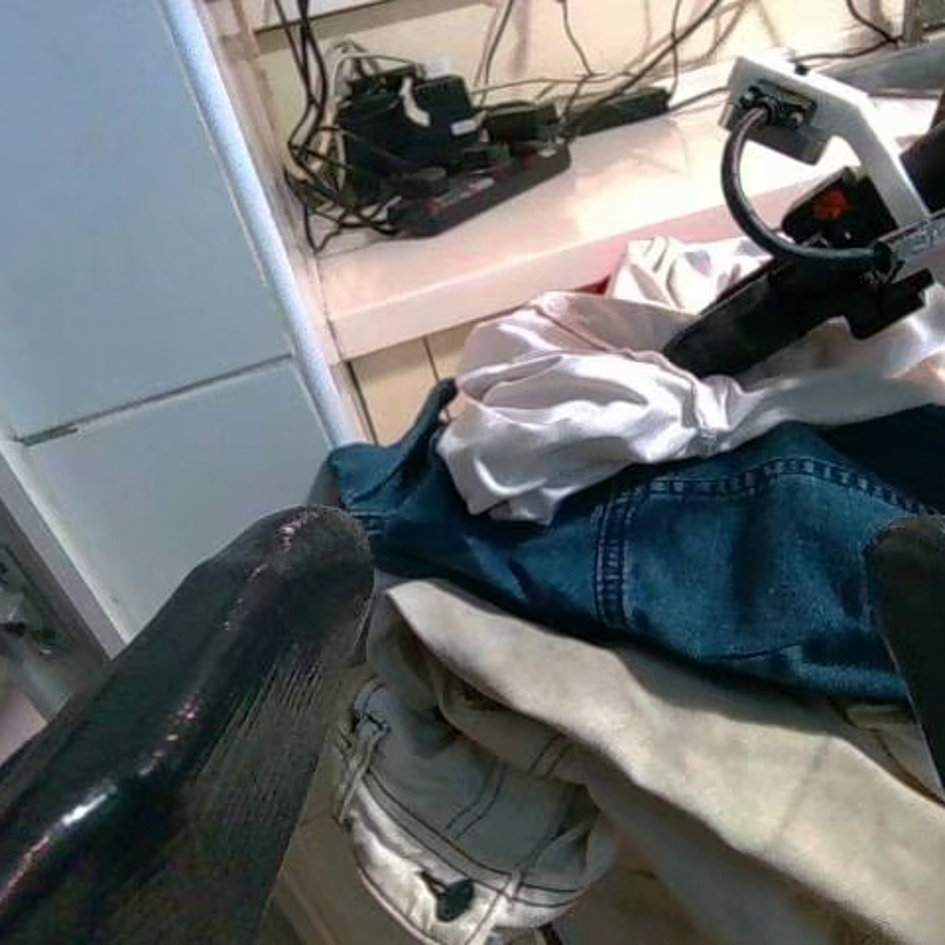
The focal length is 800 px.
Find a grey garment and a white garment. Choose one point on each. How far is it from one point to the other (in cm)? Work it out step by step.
Grey garment: at (501, 743), depth ≈ 29.5 cm
White garment: at (571, 392), depth ≈ 30.2 cm
Difference across the image ≈ 13.3 cm
Depth difference = 30.2 - 29.5 = 0.7 cm
Total distance = √(difference across the image² + depth difference²) = √(13.3² + 0.7²) = 13.3 cm
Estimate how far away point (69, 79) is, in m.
0.28
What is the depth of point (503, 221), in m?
0.81
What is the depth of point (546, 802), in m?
0.30
